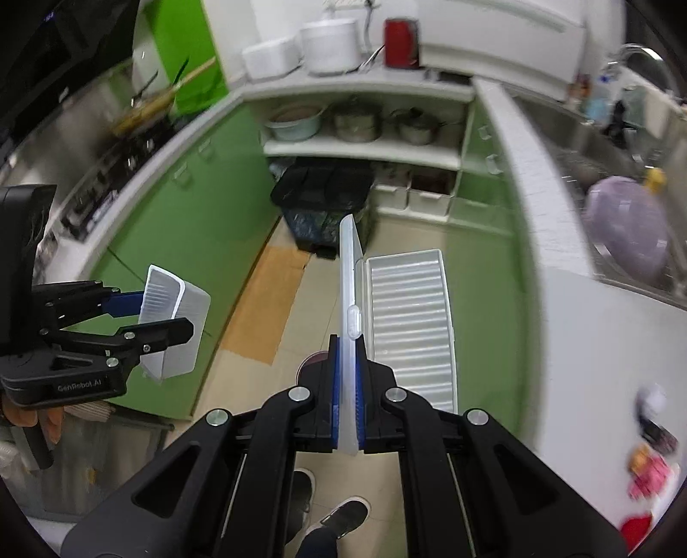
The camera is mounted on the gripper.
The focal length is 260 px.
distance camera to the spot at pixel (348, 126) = 41in.
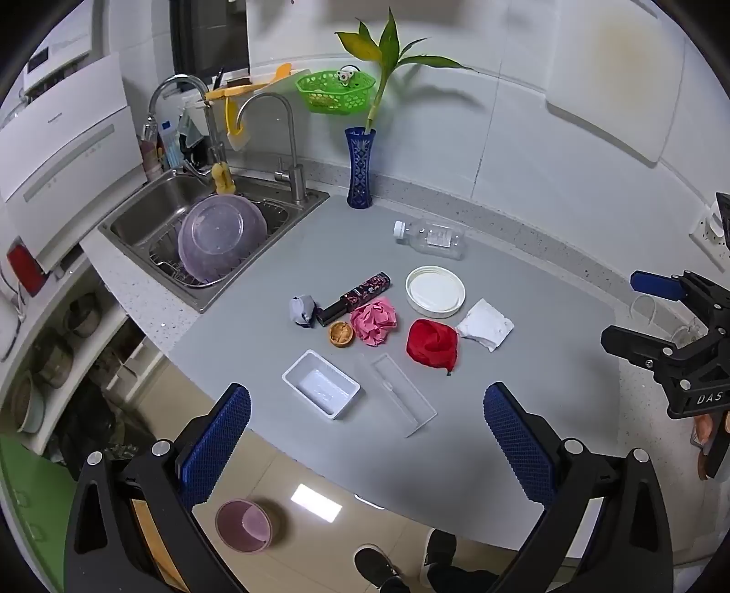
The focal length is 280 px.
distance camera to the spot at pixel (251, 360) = 14in.
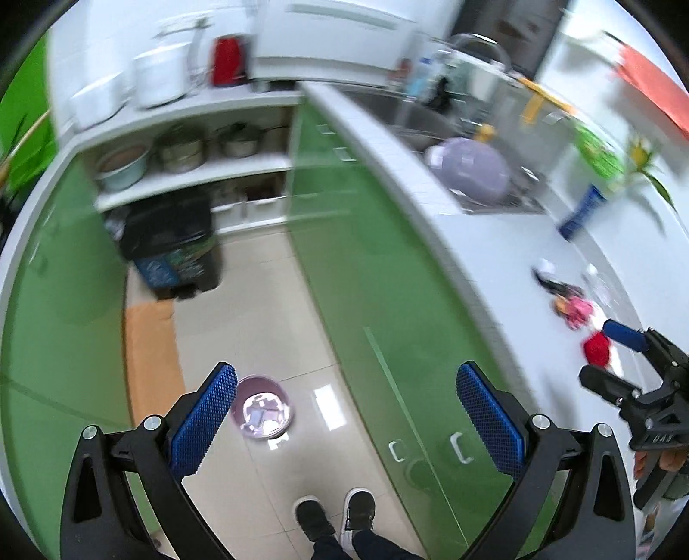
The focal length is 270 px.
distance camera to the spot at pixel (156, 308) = 39in.
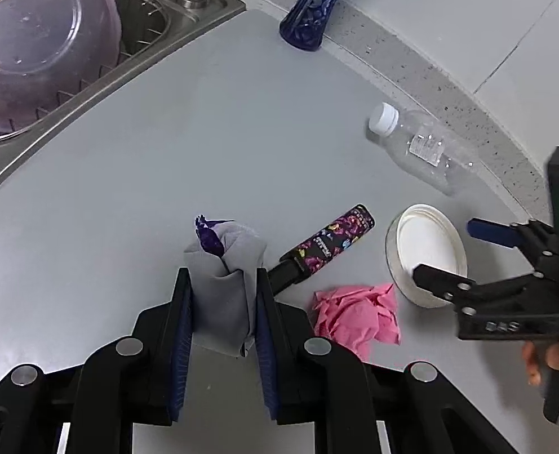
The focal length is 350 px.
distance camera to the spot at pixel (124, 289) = 8in.
